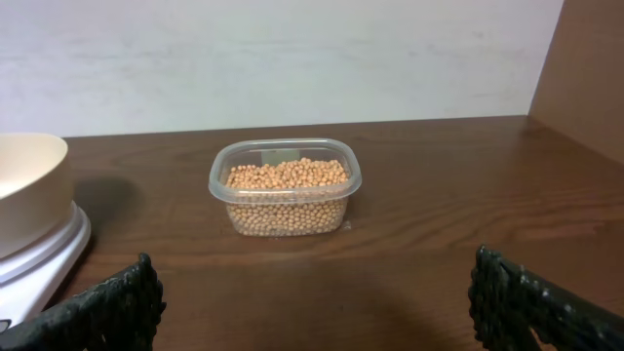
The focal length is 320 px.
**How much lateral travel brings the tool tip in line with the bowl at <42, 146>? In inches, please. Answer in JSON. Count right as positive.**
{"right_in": -11.3}

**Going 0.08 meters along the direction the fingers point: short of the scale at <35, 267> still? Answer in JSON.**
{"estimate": true}

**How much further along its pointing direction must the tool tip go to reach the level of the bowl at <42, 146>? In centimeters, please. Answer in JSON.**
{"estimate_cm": 24.3}

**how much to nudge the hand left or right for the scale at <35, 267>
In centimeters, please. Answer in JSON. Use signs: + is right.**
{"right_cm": -24.7}

